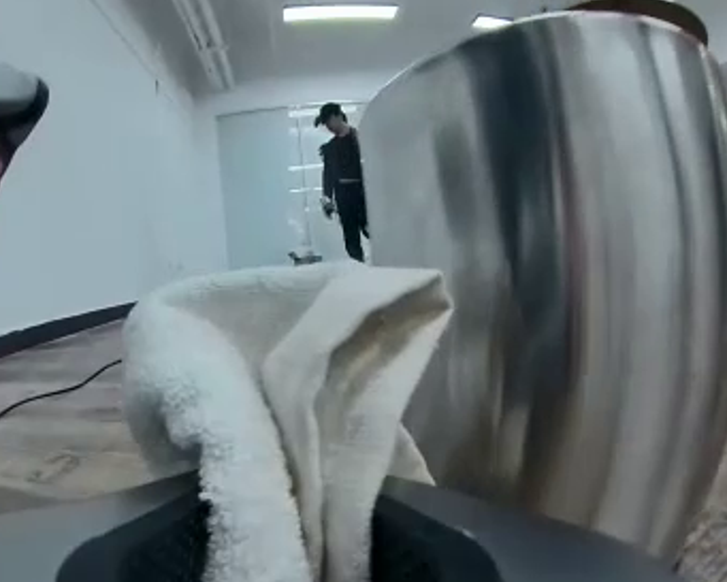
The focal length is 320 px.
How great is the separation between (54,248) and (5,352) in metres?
0.59

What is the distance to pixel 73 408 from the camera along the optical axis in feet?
1.28

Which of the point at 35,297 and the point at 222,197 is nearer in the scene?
the point at 35,297

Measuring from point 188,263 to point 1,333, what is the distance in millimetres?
2334

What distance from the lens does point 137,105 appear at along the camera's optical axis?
6.375 ft

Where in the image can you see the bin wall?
[574, 273]

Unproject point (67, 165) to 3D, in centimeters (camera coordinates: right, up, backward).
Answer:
(-147.6, 69.7, -115.4)

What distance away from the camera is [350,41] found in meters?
3.85

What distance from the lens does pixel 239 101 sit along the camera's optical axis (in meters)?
3.69

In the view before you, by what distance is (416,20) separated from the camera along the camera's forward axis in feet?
12.90

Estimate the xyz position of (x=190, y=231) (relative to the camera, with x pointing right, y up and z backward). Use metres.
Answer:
(-1.822, 0.672, -3.086)

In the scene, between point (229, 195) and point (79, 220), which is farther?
point (229, 195)

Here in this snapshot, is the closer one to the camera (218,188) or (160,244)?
(160,244)

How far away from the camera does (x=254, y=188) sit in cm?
391.2

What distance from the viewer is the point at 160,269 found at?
2.27 meters

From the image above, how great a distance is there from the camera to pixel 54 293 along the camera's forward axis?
1039mm

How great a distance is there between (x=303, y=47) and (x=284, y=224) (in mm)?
2449

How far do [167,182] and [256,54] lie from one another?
97.34 inches

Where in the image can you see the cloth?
(280, 442)
